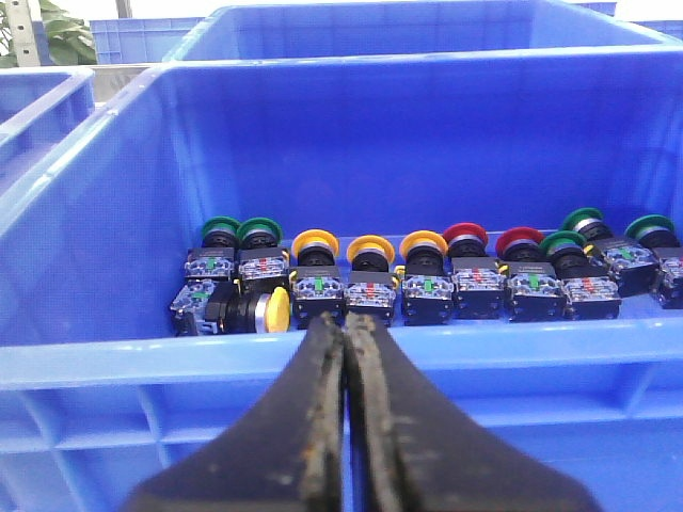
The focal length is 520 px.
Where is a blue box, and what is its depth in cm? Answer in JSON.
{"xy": [382, 27], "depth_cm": 69.9}
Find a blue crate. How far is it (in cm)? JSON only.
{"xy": [129, 40], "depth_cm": 127.1}
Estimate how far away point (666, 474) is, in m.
0.182
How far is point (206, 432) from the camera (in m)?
0.153
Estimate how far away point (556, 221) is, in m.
0.477
